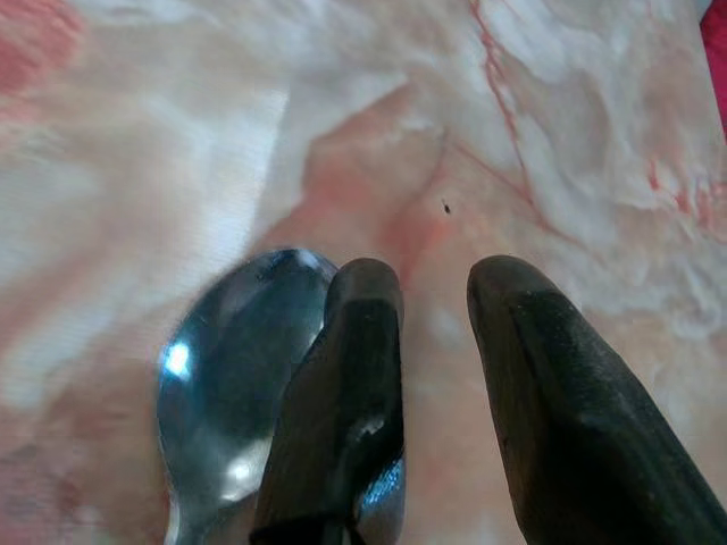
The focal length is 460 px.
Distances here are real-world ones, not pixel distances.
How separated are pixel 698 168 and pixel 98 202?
297mm

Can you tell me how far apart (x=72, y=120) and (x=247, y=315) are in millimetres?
67

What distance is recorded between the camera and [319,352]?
70mm

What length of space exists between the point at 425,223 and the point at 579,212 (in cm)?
8.3

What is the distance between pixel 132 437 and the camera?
99 mm

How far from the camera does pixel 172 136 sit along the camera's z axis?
0.125 meters

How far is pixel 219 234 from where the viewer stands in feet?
0.400

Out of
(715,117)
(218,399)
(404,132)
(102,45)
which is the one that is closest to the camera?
(218,399)

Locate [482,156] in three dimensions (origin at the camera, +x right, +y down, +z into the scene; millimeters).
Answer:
(48, -44, 179)

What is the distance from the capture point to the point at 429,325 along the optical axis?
0.473ft

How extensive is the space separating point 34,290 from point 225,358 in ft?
0.144

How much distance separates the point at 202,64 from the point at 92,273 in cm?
7.1

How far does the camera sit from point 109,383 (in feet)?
0.329

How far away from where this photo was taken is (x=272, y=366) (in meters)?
0.112

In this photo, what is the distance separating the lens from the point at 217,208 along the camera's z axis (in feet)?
0.408

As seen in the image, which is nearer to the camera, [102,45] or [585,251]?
[102,45]

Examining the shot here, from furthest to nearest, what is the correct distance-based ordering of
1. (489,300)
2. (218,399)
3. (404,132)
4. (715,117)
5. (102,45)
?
(715,117) > (404,132) > (102,45) > (218,399) > (489,300)

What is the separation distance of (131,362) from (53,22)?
9.4 cm

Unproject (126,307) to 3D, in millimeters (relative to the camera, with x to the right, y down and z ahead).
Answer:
(-55, 9, 107)

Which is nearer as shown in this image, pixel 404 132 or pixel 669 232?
pixel 404 132

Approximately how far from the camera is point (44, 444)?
0.303ft

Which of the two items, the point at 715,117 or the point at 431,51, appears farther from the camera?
the point at 715,117

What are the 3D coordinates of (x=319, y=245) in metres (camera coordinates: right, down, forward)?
(-0.012, -0.006, 0.135)
